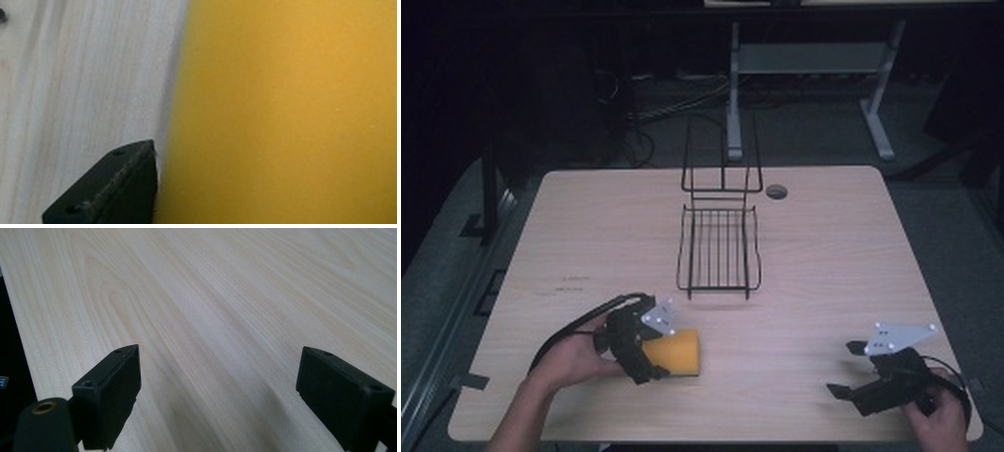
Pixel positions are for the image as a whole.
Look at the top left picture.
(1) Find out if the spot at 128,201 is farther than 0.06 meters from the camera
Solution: yes
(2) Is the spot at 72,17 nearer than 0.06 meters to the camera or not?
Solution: no
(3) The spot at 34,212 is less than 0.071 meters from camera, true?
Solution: no
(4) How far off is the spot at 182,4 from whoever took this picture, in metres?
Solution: 0.138
